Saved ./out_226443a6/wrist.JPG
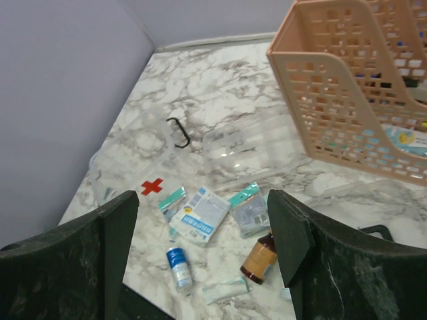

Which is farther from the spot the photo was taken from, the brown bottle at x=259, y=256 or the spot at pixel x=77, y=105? The spot at pixel x=77, y=105 lies farther out.
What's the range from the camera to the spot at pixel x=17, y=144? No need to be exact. Looks like 71 cm.
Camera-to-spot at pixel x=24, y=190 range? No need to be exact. 74 cm from the camera.
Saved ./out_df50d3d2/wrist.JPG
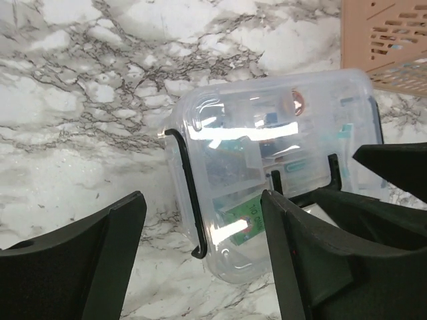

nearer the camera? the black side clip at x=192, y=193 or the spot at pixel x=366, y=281 the spot at pixel x=366, y=281
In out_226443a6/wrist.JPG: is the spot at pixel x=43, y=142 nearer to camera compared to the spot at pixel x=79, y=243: No.
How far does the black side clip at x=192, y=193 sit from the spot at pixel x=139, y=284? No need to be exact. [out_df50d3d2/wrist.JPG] approx 18 cm
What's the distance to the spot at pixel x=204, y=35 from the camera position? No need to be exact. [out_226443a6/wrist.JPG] 85 cm.
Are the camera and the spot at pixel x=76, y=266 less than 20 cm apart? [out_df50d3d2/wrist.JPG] Yes.
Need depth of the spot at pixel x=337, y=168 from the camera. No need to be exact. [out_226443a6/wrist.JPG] About 48 cm from the camera.
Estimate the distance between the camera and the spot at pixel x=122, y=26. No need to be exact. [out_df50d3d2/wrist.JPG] About 30 cm.
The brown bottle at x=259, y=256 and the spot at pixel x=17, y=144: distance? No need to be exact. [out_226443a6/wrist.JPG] roughly 70 cm
